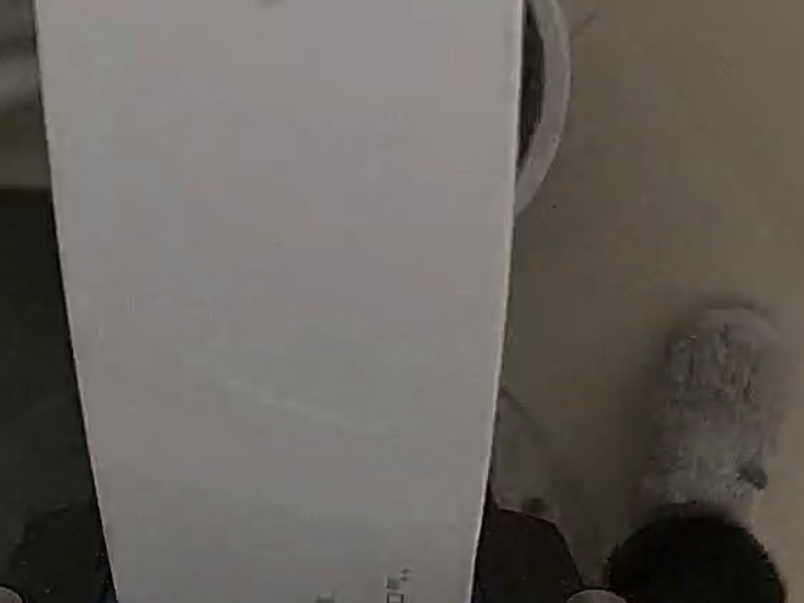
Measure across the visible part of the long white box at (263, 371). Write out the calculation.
True size ≈ 3.5 cm
Edge pixels: (77, 375), (499, 366)
Size in the image = √((499 − 77)² + (375 − 366)²) = 422 px
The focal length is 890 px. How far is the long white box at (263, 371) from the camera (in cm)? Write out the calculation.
Distance from the camera = focal length × true size ÷ size in the image = 890 × 3.5 ÷ 422 = 7.4 cm
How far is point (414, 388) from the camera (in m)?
0.072
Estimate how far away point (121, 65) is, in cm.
6.4
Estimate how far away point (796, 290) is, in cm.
66.6
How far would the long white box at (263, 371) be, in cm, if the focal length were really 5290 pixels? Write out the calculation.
Distance from the camera = focal length × true size ÷ size in the image = 5290 × 3.5 ÷ 422 = 43.9 cm
